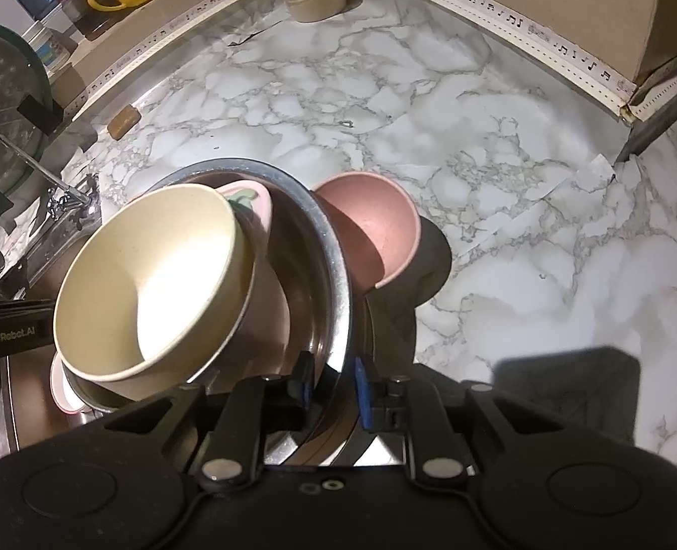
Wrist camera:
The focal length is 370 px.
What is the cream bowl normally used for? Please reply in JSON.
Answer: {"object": "cream bowl", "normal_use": "holding or serving food"}
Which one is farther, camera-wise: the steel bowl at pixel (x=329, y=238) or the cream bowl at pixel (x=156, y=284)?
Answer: the cream bowl
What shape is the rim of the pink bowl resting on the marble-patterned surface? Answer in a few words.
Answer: Round, like a circle.
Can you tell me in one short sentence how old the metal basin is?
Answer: I can't tell how old the metal basin is from a photo.
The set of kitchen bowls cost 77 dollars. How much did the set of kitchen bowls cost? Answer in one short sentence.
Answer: The set of kitchen bowls cost 77 dollars.
